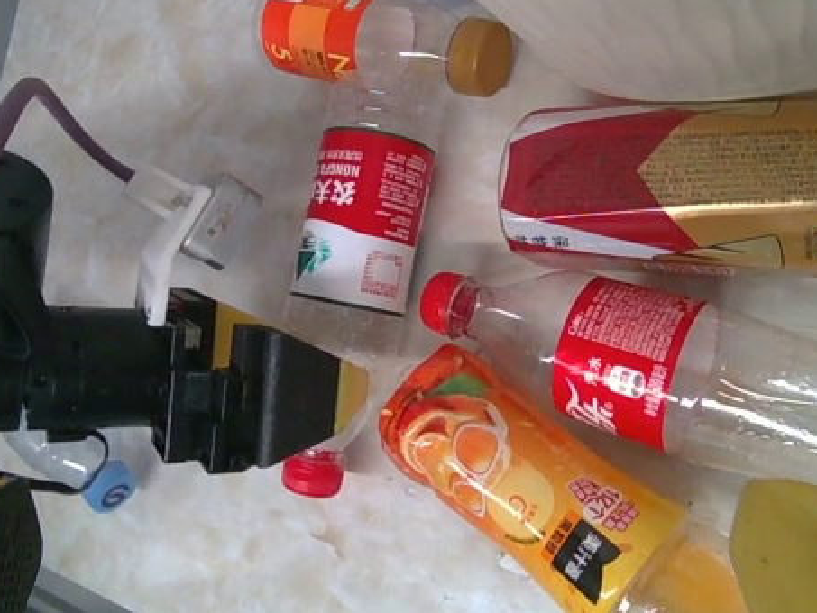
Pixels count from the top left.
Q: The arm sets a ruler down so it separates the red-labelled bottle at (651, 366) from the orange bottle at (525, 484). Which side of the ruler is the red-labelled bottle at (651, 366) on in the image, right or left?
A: right
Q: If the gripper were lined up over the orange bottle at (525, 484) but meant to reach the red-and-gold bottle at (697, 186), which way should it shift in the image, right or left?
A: right
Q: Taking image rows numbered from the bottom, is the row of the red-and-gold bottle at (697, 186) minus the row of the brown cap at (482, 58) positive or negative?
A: negative
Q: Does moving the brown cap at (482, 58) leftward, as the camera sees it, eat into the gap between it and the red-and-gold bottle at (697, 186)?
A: no
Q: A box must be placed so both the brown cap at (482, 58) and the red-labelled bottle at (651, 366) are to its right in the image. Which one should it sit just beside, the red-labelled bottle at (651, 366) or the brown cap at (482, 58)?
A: the brown cap
